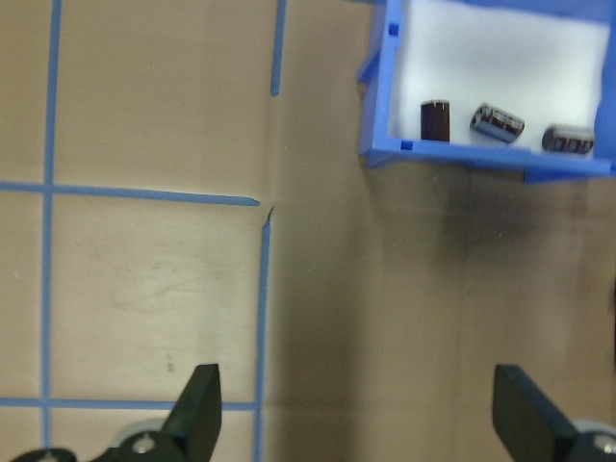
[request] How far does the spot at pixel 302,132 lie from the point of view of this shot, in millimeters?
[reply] 502 mm
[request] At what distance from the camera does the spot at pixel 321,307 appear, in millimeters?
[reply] 514 mm
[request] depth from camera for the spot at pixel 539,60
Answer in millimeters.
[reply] 507 mm
